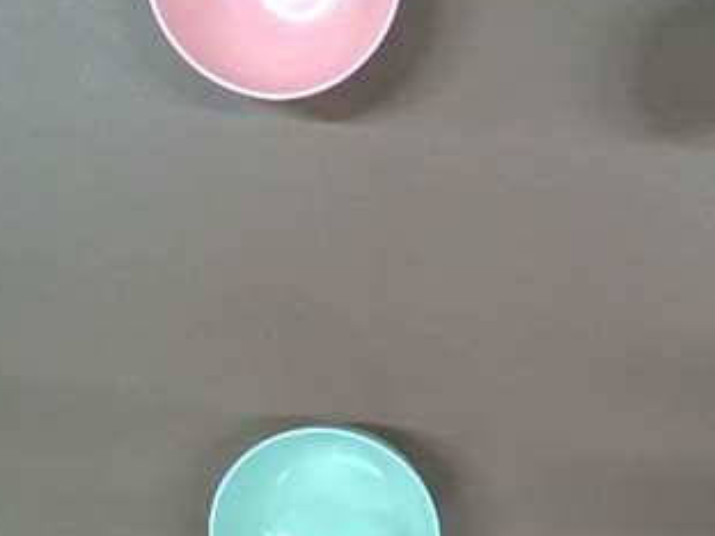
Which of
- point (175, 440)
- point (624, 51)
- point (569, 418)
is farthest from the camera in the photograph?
point (175, 440)

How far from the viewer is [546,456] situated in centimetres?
54.4

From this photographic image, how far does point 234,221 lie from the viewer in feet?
1.81

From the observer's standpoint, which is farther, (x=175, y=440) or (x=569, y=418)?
(x=175, y=440)

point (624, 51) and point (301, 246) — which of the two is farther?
point (301, 246)

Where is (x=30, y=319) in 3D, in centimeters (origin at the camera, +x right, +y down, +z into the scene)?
(-20.2, 3.3, 58.0)

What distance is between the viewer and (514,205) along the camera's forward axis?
0.53 metres

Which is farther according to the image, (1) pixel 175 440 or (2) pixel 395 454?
(1) pixel 175 440

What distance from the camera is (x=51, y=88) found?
55.8cm

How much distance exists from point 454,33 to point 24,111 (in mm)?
262

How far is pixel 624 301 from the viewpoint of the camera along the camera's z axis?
524mm

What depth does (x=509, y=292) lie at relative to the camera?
53.3 centimetres

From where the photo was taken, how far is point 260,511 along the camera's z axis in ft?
1.82

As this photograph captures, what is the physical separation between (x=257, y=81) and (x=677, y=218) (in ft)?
0.84

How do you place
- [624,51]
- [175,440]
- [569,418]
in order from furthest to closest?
[175,440], [569,418], [624,51]

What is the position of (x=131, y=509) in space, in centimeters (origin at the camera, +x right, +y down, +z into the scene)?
(-14.5, 15.7, 58.9)

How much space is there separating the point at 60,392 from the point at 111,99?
0.613 feet

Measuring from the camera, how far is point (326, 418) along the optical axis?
562 millimetres

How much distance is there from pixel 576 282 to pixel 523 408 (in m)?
0.09

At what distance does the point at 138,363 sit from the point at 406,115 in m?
0.23

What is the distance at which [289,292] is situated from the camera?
1.817 feet

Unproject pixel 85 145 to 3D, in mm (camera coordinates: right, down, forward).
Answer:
(-161, -73, 560)

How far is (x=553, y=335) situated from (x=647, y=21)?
19.2 cm
